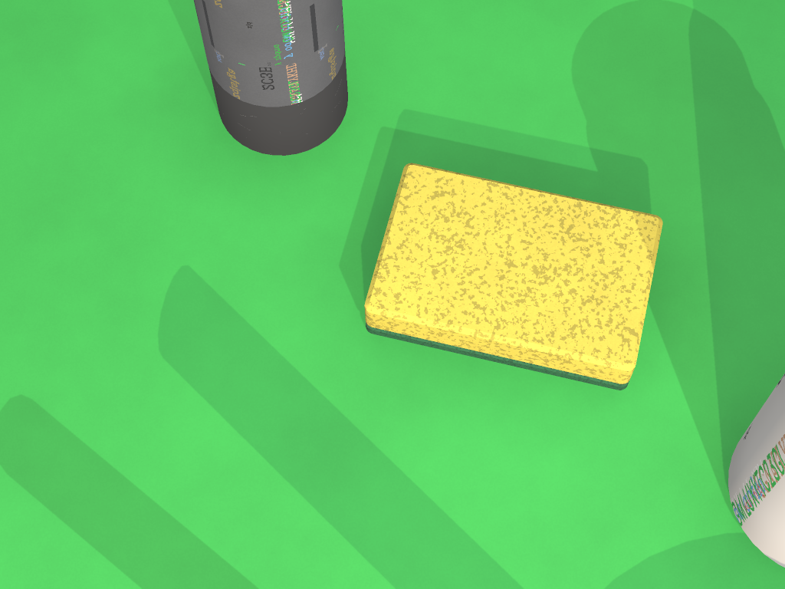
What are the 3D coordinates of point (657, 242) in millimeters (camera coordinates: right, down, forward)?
(111, -22, 573)

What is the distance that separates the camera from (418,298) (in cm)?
56.1

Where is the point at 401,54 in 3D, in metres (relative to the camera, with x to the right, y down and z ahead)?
(0.004, -0.112, 0.642)

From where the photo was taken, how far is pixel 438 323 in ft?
1.827

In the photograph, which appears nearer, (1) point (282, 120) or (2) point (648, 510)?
(2) point (648, 510)

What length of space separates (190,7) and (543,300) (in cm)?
23.1

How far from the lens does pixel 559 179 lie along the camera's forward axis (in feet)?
2.009

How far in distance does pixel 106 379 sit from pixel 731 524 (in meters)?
0.262

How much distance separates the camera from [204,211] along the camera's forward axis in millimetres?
607

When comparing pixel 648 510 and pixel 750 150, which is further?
pixel 750 150

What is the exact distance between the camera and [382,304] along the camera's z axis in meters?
0.560

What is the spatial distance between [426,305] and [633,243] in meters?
0.091

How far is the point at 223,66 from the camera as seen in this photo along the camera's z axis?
0.567 meters

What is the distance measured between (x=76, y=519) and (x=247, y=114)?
18.5cm

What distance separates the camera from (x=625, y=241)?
572 mm

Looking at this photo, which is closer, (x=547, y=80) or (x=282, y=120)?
(x=282, y=120)

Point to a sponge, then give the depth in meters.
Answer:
(514, 276), 0.565 meters

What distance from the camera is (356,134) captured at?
24.54 inches
